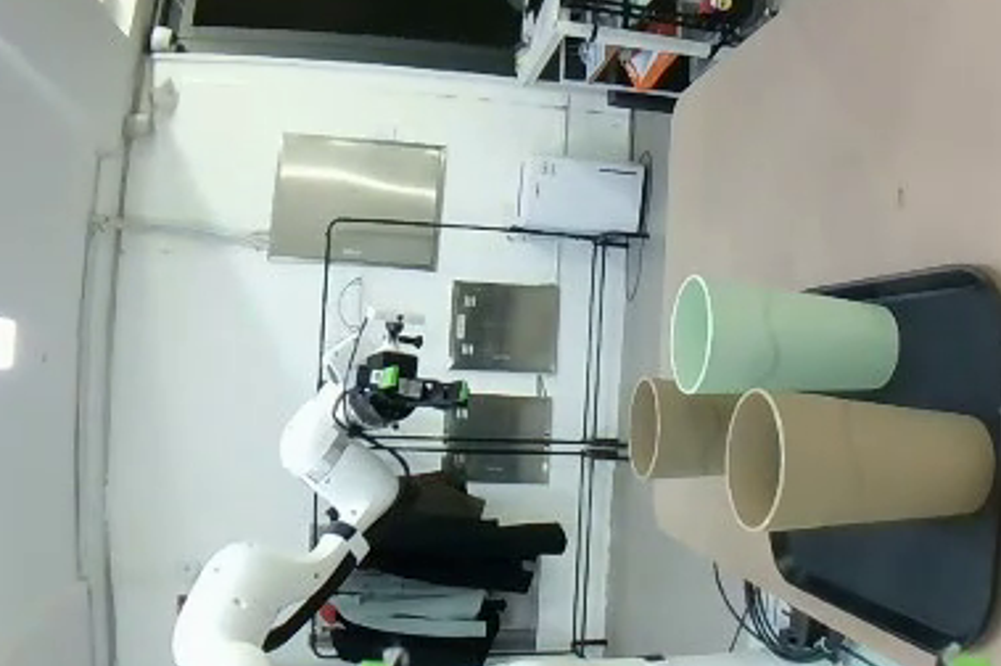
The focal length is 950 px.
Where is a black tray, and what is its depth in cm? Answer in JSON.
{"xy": [923, 580], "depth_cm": 64.9}
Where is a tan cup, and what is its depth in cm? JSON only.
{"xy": [812, 461], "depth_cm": 52.9}
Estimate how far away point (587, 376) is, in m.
4.73
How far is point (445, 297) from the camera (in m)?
4.56
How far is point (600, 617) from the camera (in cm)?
479.6
